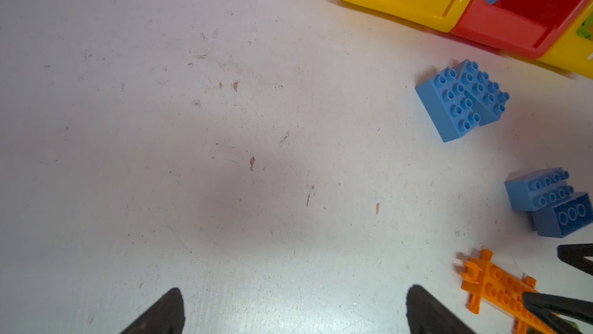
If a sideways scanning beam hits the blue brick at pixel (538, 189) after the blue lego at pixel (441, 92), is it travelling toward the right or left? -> right
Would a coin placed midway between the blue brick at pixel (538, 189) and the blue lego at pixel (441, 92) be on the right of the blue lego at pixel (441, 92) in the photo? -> yes
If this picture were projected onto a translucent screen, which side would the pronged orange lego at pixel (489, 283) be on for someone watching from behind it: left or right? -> left
